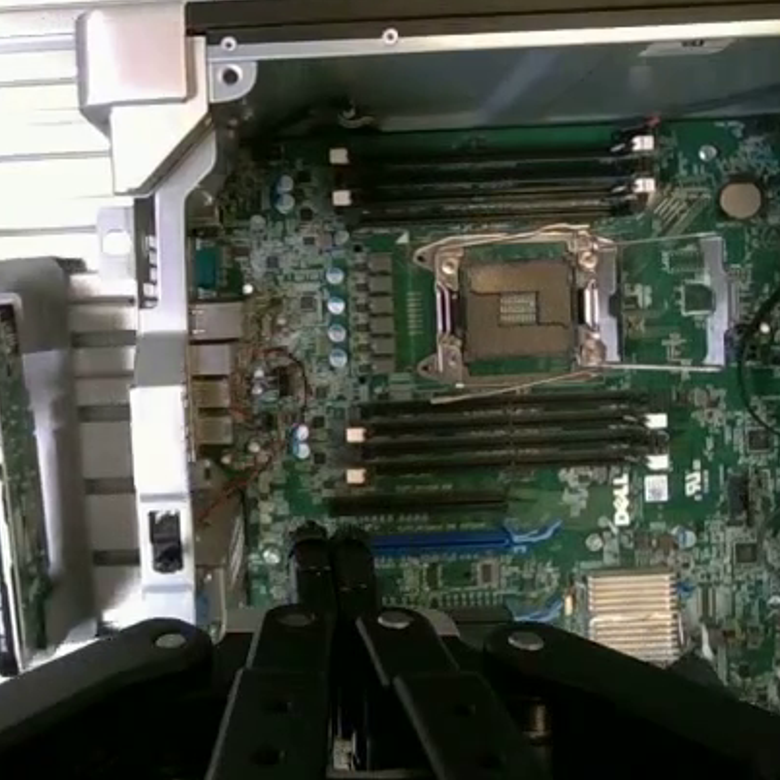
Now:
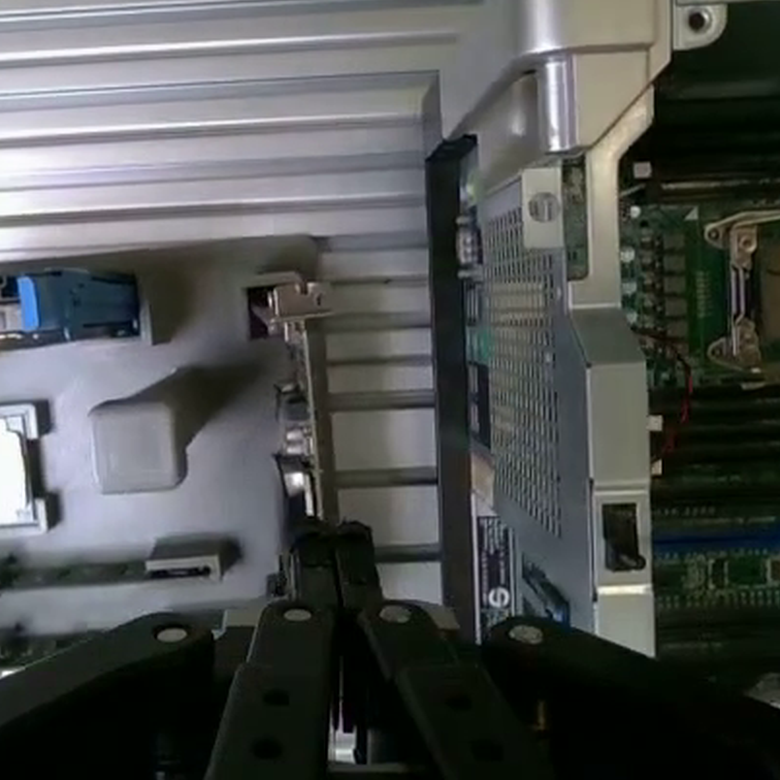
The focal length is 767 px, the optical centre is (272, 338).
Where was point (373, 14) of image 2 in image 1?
hidden
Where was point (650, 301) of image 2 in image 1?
[364, 320]
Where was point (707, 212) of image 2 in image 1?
[417, 236]
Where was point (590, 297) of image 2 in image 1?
[157, 322]
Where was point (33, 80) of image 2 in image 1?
out of view
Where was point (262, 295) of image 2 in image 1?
out of view
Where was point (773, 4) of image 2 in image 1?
[308, 60]
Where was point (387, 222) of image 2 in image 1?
hidden
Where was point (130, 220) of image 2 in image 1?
out of view
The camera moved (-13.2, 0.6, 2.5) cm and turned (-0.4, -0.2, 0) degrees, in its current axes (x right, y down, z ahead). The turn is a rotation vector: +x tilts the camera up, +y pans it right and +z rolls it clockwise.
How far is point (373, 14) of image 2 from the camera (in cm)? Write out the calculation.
Match in image 1: hidden, so can't triangulate
Depth ≈ 37.7 cm
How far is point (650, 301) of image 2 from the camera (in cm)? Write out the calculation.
Match in image 1: (364, 320)
Lens distortion: small
With the camera's turn undone = (364, 320) rotated by (0.4, 0.2, 0) degrees = (367, 315)
Parallax in x = 367 - 650 = -283 px
Pixels from centre = 367 - 272 = 95 px
Depth = (focal length * move right - pixels from centre * move ahead) / parallax = (767 * (-13.2) - 95 * 2.5) / (-283) = (-10124.4 - 237.5) / (-283) = -10361.9 / (-283) = 36.6 cm
